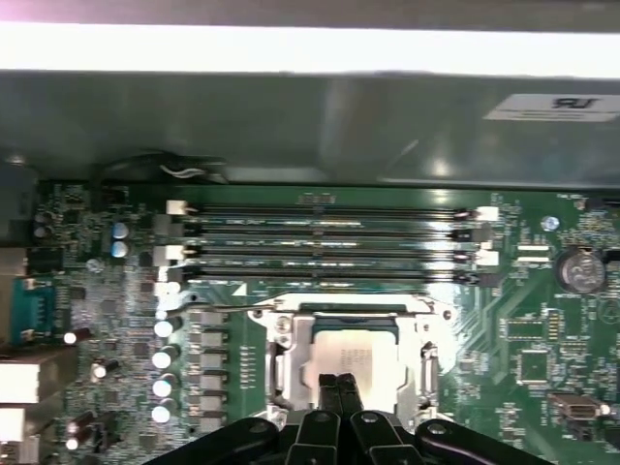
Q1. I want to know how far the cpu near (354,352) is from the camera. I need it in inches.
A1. It's 7.2in away.

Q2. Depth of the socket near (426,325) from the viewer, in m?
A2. Somewhere near 0.186m.

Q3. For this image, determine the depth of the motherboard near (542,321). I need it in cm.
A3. Around 19.2cm.

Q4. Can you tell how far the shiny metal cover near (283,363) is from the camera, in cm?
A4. The shiny metal cover near (283,363) sits about 18.3cm away.

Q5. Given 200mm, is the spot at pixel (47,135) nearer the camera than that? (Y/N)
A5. Y.

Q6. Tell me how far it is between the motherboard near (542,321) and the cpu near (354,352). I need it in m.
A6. It's about 0.098m.

